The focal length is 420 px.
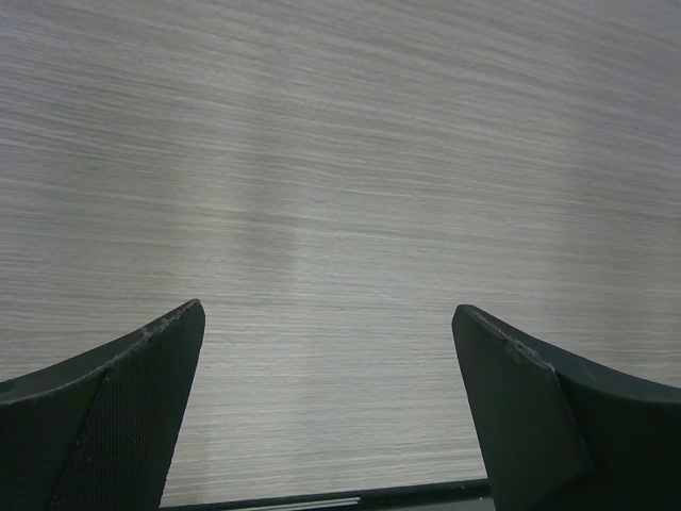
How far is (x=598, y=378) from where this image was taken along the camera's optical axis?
0.255 feet

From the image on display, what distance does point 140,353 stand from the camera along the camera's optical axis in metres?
0.099

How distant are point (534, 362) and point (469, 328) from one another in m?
0.041

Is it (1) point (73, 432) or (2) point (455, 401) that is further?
(2) point (455, 401)

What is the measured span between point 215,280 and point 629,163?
0.432 metres

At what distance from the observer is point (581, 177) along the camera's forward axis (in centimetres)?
41.7

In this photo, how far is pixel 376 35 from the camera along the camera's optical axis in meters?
0.342

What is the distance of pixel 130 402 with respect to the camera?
0.307 feet

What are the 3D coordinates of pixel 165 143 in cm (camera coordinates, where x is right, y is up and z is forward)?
(-12.7, 8.2, 29.9)

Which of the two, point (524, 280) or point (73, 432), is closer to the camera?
point (73, 432)

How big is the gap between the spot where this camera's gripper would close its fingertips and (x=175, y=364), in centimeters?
5.5

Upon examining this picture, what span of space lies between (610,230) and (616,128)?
4.15 inches

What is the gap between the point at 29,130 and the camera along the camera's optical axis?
0.273 m

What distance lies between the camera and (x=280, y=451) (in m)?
0.341

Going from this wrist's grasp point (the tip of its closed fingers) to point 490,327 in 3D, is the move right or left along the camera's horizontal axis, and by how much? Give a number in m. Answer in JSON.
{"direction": "right", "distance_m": 0.045}

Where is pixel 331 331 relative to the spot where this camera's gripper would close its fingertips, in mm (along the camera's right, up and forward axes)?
(-5, -43, 198)

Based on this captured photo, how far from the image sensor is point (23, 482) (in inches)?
2.49

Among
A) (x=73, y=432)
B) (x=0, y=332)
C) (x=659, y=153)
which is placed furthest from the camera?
(x=659, y=153)

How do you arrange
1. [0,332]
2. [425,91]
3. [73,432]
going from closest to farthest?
[73,432] → [0,332] → [425,91]

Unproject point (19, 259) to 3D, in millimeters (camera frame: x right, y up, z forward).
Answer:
(-215, -1, 276)

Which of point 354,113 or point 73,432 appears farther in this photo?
point 354,113

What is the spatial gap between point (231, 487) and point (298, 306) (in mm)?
154

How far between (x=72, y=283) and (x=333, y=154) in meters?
0.212

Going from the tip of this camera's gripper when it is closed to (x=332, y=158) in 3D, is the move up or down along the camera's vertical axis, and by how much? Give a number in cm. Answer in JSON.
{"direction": "up", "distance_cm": 9.9}

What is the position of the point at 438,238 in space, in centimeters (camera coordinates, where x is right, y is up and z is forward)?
(8.6, 1.7, 37.2)

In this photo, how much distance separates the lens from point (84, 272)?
28.8cm

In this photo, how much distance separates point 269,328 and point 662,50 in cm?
49.5
